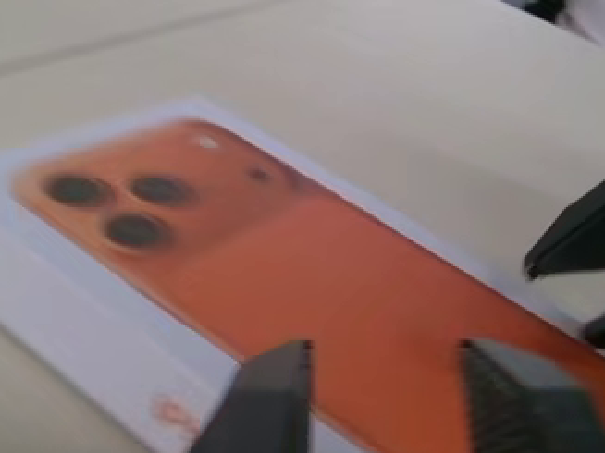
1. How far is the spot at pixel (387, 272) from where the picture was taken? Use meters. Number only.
0.187
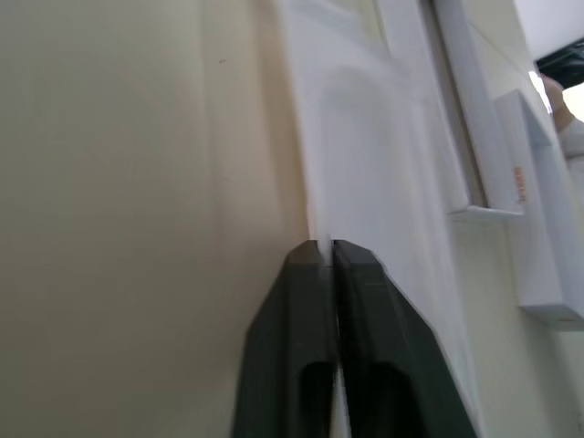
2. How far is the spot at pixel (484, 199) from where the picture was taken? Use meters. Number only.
0.248
